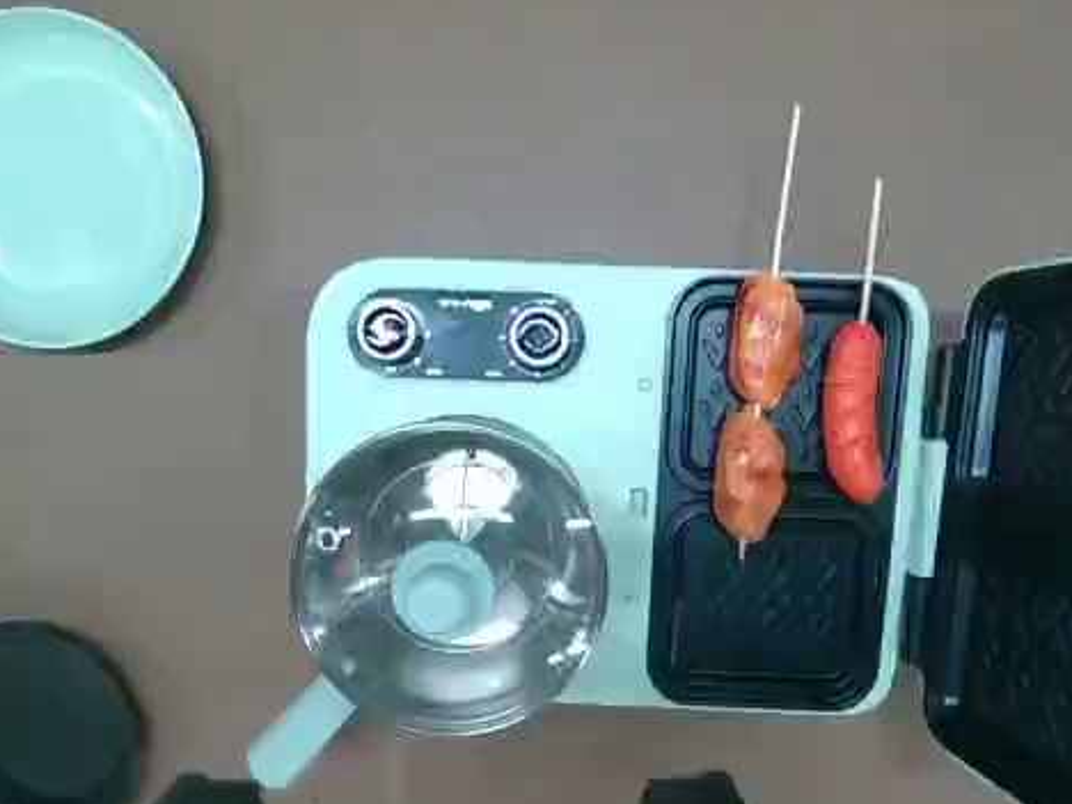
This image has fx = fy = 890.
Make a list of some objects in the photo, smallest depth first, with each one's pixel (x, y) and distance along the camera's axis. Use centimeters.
pot with glass lid: [450, 573], 40.5 cm
sausage skewer: [768, 317], 47.8 cm
sausage skewer: [850, 429], 48.7 cm

